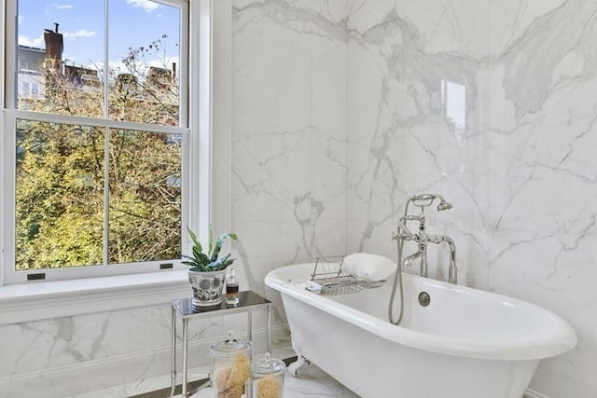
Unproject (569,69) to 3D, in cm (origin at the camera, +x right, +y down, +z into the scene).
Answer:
(114, -54, 162)

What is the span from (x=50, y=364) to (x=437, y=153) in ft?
7.47

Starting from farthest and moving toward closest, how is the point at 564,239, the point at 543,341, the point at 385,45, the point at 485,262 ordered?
1. the point at 385,45
2. the point at 485,262
3. the point at 564,239
4. the point at 543,341

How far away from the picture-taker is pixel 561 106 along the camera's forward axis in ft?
5.40

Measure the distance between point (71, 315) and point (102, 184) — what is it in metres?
0.72

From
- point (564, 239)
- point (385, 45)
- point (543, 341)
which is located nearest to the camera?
point (543, 341)

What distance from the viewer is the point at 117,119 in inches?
87.9

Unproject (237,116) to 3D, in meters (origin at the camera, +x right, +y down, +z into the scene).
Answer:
(-0.38, -0.51, 2.40)

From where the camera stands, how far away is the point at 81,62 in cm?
215

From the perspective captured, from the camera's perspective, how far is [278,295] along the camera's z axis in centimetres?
255

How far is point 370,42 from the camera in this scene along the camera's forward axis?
8.64 feet

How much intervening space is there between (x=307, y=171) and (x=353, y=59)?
0.89 metres

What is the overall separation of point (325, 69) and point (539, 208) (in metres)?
1.65

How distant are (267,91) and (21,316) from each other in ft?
5.90

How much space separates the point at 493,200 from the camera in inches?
74.6

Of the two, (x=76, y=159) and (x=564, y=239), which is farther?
(x=76, y=159)

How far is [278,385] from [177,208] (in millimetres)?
1319

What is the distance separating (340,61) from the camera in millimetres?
2807

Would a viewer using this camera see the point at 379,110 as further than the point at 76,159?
Yes

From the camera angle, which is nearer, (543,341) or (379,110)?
(543,341)

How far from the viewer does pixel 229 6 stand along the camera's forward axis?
7.67 feet

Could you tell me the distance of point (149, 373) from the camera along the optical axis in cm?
211

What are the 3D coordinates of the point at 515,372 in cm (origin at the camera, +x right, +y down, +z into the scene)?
(70, 56, 124)
